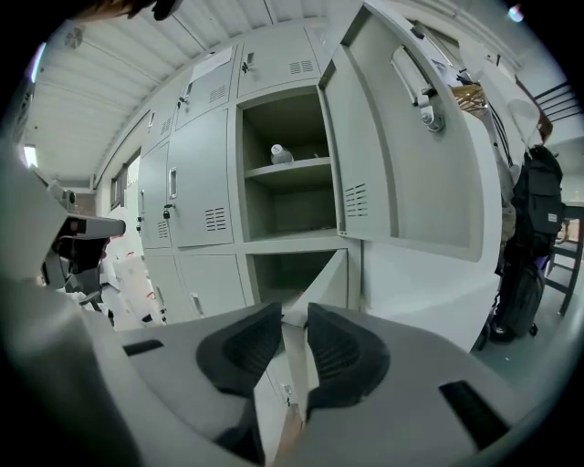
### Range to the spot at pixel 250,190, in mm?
420mm

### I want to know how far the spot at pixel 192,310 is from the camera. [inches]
17.4in

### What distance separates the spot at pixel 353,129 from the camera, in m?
0.207m

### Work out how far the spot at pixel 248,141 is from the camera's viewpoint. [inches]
15.7in

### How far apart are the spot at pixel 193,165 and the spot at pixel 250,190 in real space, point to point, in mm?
203mm

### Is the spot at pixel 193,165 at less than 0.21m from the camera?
no

